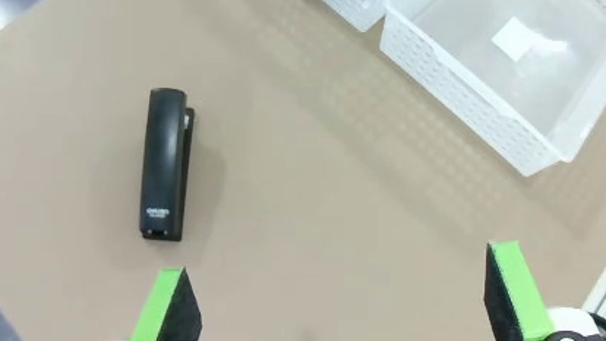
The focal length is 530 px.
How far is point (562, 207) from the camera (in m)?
0.467
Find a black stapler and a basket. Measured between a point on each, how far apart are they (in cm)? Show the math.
Black stapler: pixel (169, 138), depth ≈ 40.2 cm
Basket: pixel (523, 30), depth ≈ 55.0 cm
Gap across the image ≈ 36.7 cm
Depth gap = 55.0 - 40.2 = 14.8 cm
Straight-line distance = √(gap across the image² + depth gap²) = √(36.7² + 14.8²) = 39.6 cm
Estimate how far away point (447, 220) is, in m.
0.452
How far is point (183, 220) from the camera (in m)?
0.423
